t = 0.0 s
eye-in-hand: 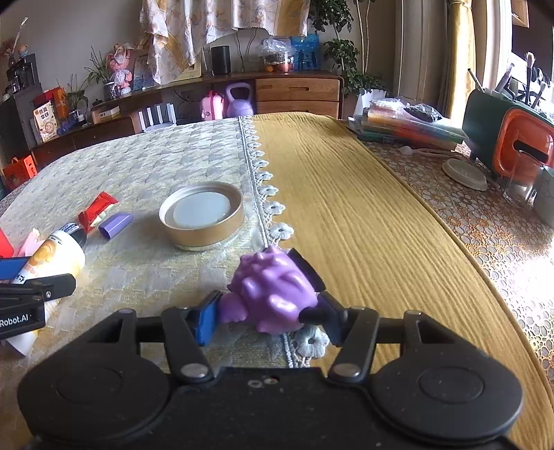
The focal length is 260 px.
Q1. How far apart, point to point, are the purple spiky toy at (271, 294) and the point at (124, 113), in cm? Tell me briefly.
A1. The distance is about 185.8 centimeters.

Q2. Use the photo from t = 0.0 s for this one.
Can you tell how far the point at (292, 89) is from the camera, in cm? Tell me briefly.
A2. Looks like 131.7 centimeters.

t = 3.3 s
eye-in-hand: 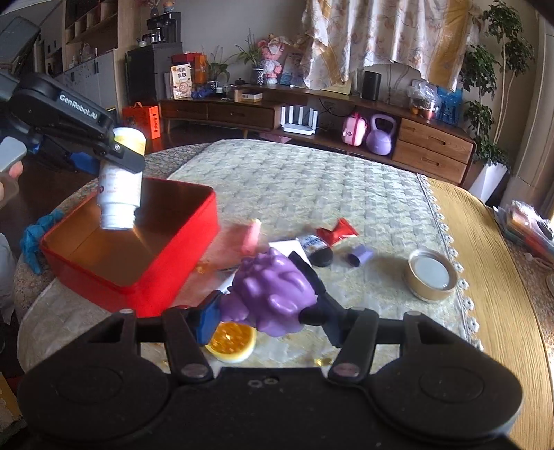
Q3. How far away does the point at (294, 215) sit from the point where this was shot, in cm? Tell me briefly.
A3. The depth is 38.3 centimeters.

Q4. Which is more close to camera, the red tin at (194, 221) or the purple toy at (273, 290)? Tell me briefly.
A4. Pretty sure it's the purple toy.

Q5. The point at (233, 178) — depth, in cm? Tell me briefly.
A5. The depth is 46.6 centimeters.

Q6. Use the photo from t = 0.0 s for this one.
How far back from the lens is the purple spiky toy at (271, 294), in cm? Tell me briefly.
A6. Roughly 11.5 centimeters.

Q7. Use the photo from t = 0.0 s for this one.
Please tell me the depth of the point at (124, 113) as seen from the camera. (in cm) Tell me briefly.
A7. Somewhere near 141.3 centimeters.

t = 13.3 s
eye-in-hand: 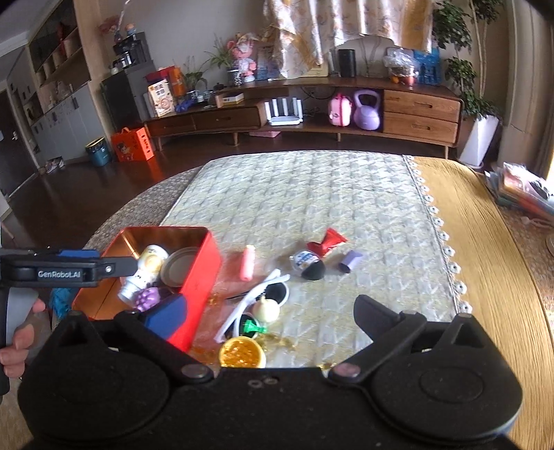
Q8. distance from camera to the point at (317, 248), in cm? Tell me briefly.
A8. Somewhere near 35.9 centimeters.

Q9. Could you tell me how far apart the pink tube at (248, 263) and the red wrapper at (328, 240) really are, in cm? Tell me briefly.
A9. Around 11.6 centimeters, point to point.

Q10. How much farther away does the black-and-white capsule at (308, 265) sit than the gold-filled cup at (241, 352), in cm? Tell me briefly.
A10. Close to 9.5 centimeters.

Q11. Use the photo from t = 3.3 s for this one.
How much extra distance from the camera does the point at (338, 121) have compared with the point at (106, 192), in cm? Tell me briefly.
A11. 154.9 centimeters, approximately.

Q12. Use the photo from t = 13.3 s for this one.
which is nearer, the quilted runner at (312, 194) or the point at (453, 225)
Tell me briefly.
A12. Closer: the point at (453, 225)

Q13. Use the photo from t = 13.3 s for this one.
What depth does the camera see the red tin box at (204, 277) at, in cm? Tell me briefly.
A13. Its depth is about 32.8 centimeters.

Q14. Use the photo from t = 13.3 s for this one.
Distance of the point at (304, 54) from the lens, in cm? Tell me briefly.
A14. 142.2 centimeters or so.

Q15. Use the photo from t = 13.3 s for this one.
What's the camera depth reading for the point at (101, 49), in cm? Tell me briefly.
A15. 173.4 centimeters, roughly.

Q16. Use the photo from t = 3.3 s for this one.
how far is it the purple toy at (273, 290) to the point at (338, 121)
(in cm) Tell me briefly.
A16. Roughly 191.0 centimeters in a straight line.

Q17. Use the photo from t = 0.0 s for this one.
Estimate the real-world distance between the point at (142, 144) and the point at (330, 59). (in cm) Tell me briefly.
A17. My estimate is 150.1 centimeters.

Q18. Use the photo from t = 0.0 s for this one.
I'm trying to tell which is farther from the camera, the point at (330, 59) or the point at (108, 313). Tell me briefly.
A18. The point at (330, 59), it's more distant.

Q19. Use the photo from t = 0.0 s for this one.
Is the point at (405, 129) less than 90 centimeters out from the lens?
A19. Yes

